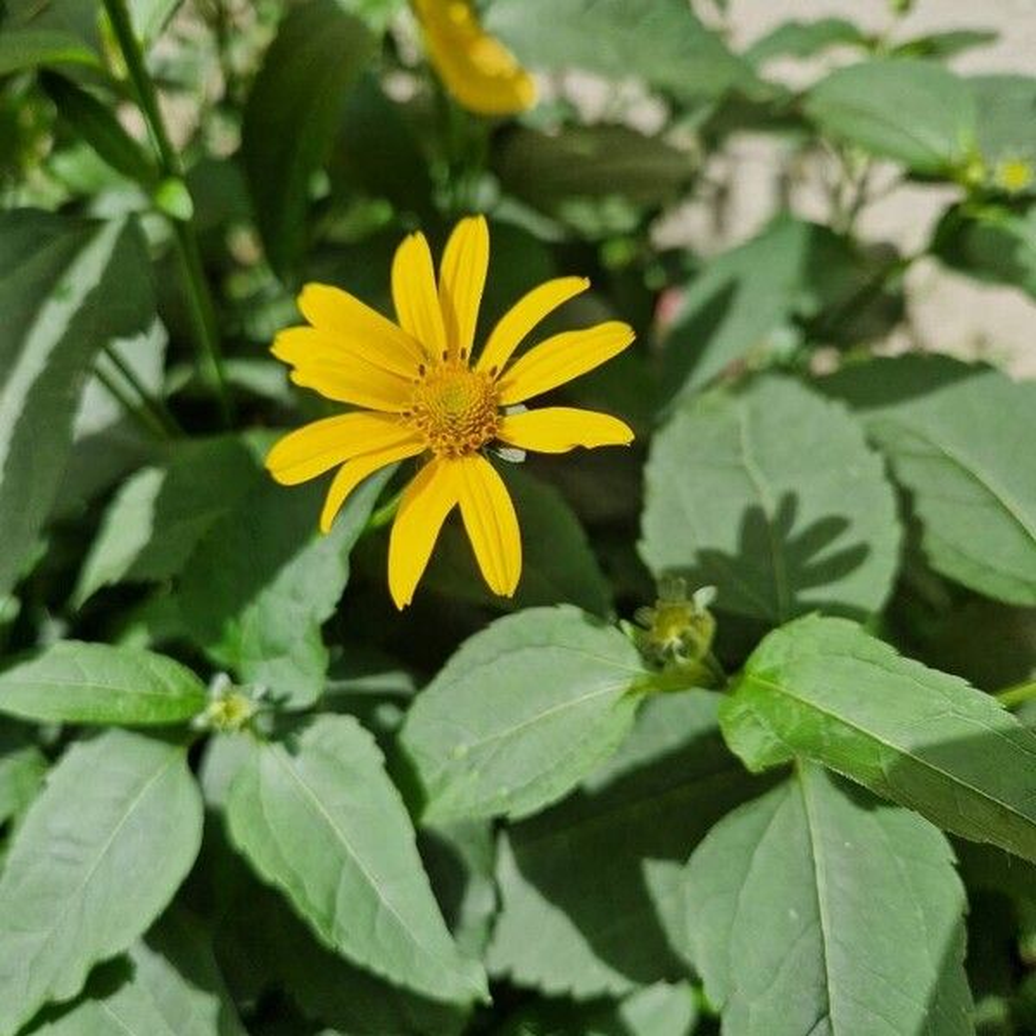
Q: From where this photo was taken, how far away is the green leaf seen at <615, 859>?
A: Estimated at 0.29 m.
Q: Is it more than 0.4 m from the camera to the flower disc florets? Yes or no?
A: no
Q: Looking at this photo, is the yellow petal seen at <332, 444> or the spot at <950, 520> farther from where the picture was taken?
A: That would be the spot at <950, 520>.
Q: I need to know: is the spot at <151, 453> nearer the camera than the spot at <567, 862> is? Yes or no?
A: no
